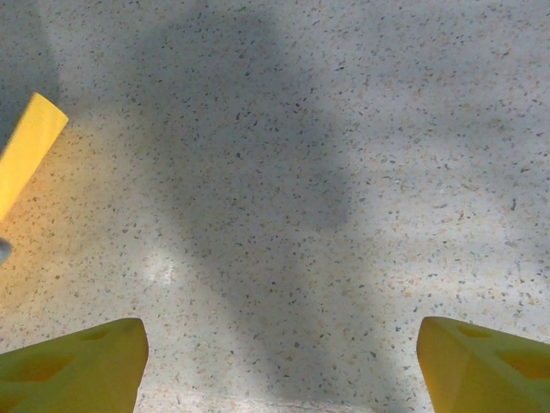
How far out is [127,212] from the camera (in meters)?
0.273

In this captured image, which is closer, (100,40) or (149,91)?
(149,91)

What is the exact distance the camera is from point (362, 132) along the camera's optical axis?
24.4cm

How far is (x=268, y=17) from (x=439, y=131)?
16.4 cm

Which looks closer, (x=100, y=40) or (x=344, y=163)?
(x=344, y=163)

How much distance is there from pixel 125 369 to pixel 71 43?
34.2 cm

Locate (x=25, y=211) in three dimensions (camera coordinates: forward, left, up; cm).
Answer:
(29.4, 22.2, -0.1)

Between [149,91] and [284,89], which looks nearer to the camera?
[284,89]

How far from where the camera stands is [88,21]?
1.036ft

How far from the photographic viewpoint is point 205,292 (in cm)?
24.8

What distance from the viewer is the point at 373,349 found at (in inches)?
8.62

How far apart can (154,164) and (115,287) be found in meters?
0.103

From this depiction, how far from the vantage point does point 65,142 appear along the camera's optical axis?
0.976 feet

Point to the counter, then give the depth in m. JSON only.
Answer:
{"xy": [345, 173], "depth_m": 0.242}

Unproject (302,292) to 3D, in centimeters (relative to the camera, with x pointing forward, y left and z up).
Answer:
(23.4, -1.9, -5.7)

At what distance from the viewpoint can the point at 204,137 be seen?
0.270m

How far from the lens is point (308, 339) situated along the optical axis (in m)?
0.228

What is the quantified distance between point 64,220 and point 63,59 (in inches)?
6.10
